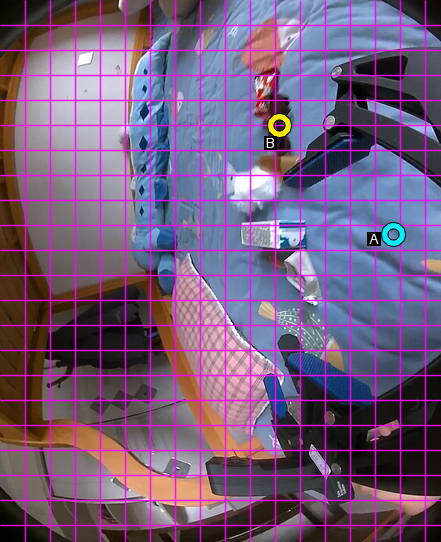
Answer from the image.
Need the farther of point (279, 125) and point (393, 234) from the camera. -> Point (279, 125)
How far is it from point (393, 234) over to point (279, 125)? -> Approximately 8.8 in
